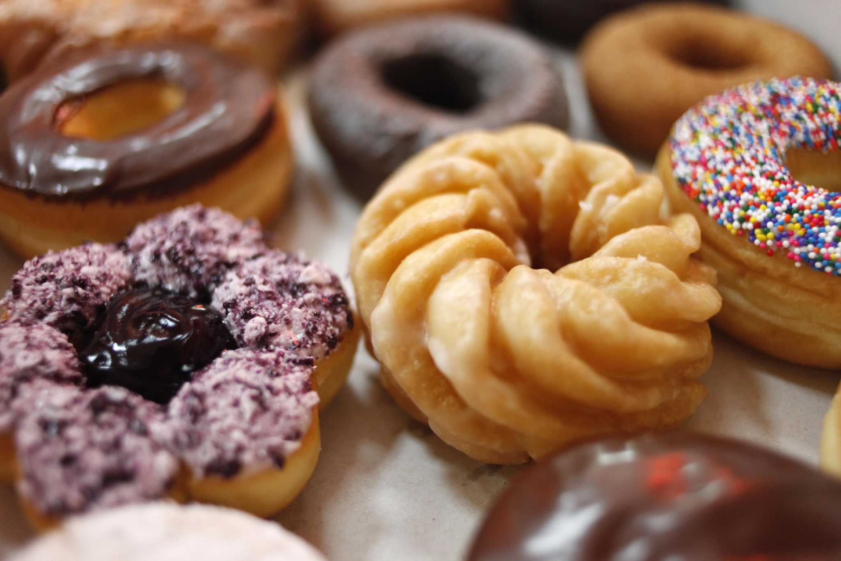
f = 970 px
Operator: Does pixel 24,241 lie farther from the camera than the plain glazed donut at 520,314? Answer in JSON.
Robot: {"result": true}
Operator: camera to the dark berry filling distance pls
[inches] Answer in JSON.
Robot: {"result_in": 8}
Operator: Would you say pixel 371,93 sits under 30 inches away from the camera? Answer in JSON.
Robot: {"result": true}
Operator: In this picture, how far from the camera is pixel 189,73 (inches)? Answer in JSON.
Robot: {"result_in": 12}
